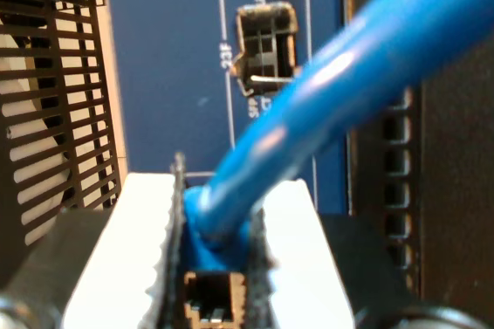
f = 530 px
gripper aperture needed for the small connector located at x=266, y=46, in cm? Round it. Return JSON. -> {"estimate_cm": 1}
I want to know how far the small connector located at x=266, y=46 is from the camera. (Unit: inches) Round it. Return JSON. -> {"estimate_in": 4}
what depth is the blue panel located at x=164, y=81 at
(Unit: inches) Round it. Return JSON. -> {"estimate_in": 4}
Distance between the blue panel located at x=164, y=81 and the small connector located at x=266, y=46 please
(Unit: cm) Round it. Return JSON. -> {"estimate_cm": 2}
